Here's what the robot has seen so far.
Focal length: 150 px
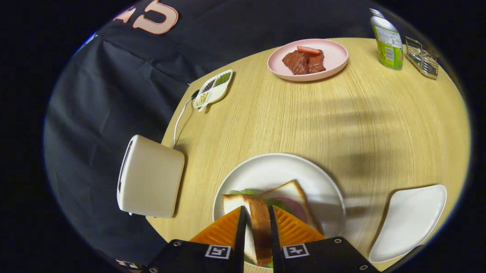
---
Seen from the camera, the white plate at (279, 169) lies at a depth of 196 mm.
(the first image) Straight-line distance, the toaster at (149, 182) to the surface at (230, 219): 260 mm.
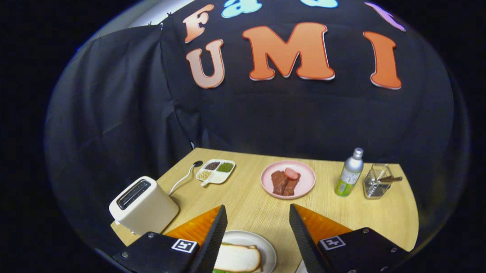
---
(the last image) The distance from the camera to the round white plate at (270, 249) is 228 mm.
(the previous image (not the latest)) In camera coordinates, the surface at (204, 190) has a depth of 284 mm.
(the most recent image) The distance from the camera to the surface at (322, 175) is 444 mm.
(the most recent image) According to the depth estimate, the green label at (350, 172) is 291 mm from the camera.
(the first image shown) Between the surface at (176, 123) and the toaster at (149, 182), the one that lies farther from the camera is the surface at (176, 123).
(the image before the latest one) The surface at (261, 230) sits 104 mm from the camera.
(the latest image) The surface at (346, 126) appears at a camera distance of 484 mm.
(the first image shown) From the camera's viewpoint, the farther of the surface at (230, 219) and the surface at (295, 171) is the surface at (295, 171).
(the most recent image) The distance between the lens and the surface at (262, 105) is 662 mm.
